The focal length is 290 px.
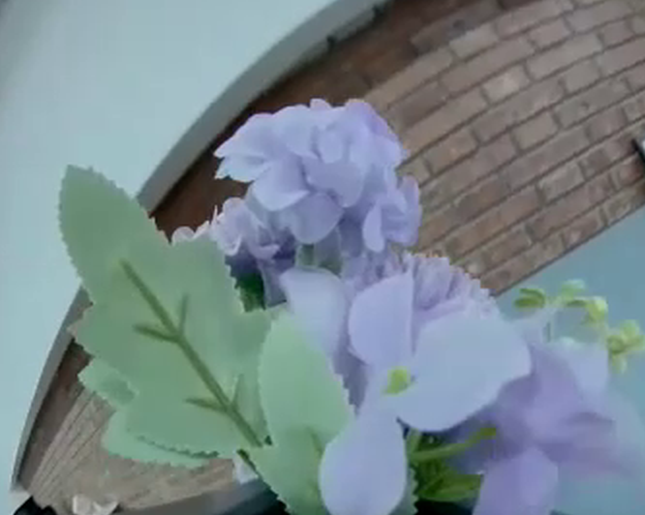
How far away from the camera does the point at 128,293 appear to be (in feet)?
0.219

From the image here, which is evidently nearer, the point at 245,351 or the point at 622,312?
the point at 245,351

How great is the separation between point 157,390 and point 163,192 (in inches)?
30.70

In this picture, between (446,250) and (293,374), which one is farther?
(446,250)

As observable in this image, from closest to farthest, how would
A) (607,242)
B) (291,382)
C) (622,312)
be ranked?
(291,382)
(622,312)
(607,242)

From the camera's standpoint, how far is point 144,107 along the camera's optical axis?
2.025ft

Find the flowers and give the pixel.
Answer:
[376, 335]

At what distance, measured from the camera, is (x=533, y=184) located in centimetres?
56.5

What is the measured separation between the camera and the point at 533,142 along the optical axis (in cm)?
55.5

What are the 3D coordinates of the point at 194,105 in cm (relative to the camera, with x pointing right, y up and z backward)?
(-26.3, 32.2, -58.8)

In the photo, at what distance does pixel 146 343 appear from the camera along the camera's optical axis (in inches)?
2.62

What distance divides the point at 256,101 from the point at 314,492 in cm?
78.1

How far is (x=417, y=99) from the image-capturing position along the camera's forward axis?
60.9 cm

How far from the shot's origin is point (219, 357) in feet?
0.228

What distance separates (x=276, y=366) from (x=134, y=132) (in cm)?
77.6

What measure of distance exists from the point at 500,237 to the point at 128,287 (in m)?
0.690

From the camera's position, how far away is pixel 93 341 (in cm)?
6.5

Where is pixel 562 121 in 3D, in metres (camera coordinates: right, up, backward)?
(0.512, 0.335, -0.531)
